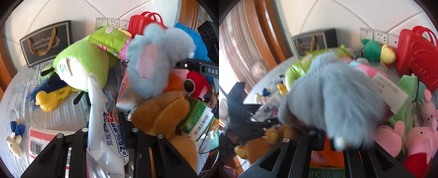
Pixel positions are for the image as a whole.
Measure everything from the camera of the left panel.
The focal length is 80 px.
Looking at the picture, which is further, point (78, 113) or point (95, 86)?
point (78, 113)

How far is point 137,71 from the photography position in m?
0.108

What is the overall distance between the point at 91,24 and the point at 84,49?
41.2cm

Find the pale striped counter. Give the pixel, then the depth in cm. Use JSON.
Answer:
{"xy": [65, 116], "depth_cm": 16.9}

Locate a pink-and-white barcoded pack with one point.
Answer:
(39, 142)

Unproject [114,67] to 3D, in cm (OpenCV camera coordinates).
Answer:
(1.7, -8.5, 28.3)

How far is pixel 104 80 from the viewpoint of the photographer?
167 mm

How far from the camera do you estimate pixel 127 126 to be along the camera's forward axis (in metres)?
0.088

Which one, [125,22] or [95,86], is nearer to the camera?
[95,86]

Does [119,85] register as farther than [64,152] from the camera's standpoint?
Yes

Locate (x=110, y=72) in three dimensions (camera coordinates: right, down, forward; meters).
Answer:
(0.006, -0.066, 0.272)

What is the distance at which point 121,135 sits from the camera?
8.2cm

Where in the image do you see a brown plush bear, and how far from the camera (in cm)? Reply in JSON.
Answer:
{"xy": [161, 117], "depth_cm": 8.0}

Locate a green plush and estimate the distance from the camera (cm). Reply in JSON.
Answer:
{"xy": [85, 64], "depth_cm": 12.9}

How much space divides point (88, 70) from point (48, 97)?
0.122m

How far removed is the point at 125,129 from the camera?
0.271 ft

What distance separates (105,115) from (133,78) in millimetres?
64

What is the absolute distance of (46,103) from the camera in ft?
0.507

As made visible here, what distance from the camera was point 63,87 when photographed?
0.203 m

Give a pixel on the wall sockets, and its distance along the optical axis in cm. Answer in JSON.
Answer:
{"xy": [111, 22], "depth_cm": 38.9}

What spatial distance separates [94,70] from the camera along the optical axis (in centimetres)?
13.9

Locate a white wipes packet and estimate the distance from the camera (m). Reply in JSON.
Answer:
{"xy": [108, 123], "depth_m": 0.085}

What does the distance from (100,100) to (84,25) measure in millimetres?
499
